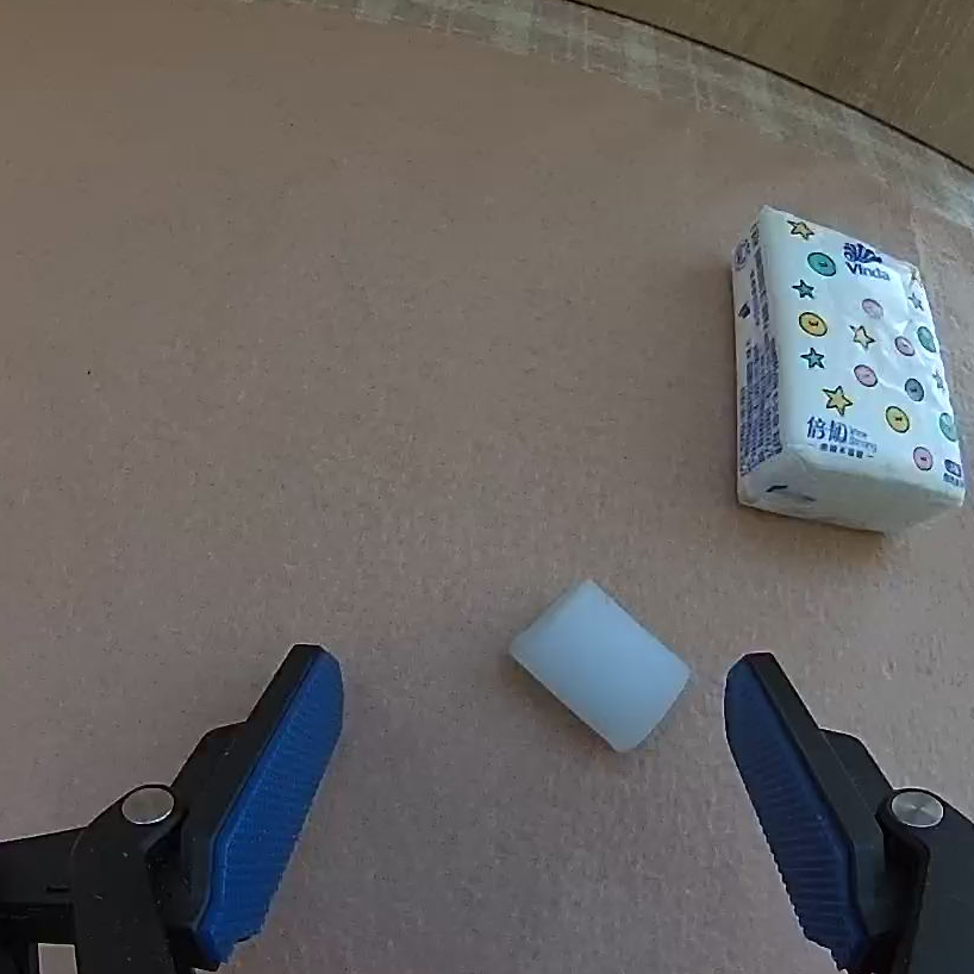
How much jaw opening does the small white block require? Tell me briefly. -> Somewhere near 2.1 cm.
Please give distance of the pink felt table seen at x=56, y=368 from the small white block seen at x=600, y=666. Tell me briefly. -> I'd say 13.0 cm.
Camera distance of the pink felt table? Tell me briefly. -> The depth is 13.5 cm.
